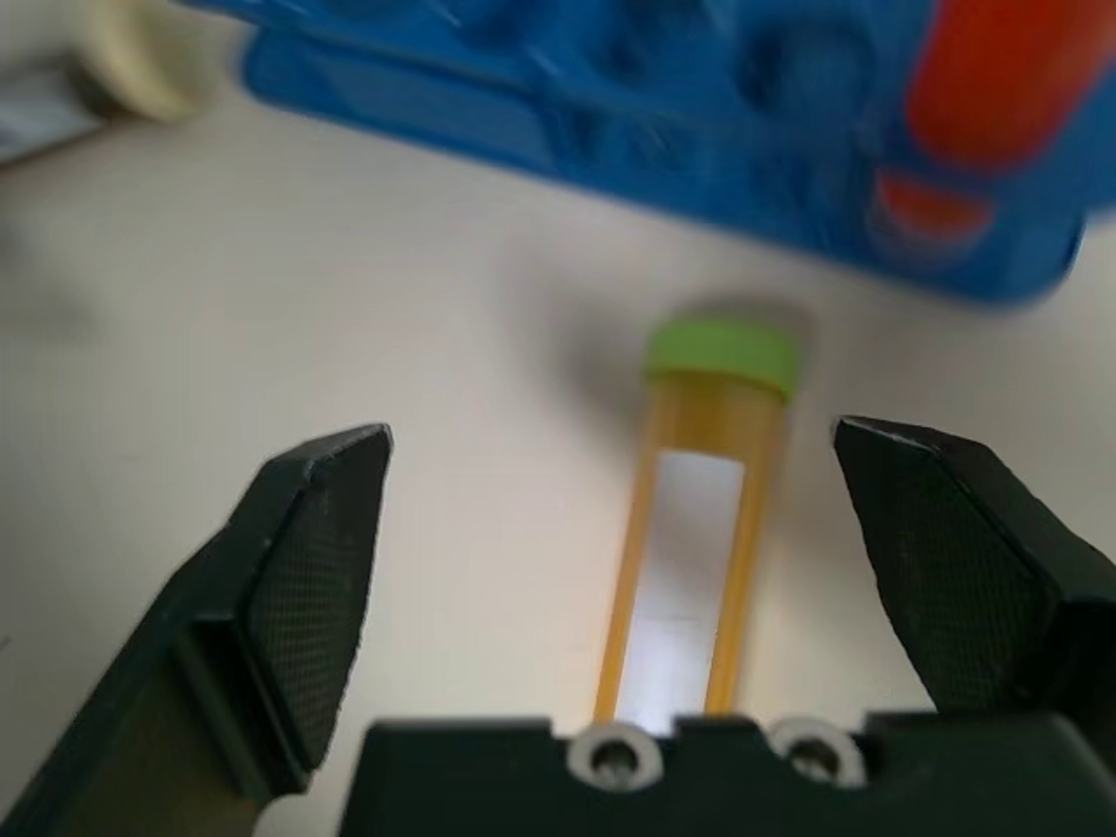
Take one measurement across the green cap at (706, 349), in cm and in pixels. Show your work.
Actual span ≈ 3.1 cm
Edge pixels: (650, 340), (800, 365)
Apparent span = sqrt((800 - 650)^2 + (365 - 340)^2) = 152 px
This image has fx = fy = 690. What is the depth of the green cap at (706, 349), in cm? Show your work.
Depth = focal length * actual span / apparent span = 690 * 3.1 / 152 = 14.1 cm
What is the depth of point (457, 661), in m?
0.160
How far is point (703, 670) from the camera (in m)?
0.132
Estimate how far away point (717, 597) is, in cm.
13.3
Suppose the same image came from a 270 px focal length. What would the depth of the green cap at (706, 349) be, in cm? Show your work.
Depth = focal length * actual span / apparent span = 270 * 3.1 / 152 = 5.5 cm
